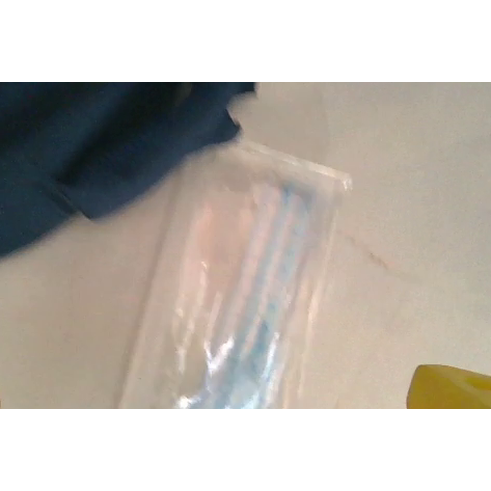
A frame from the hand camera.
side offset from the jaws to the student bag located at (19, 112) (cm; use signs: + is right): -6.1
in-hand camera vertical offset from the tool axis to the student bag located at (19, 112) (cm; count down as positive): -5.1
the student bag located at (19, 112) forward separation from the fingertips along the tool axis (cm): 6.9
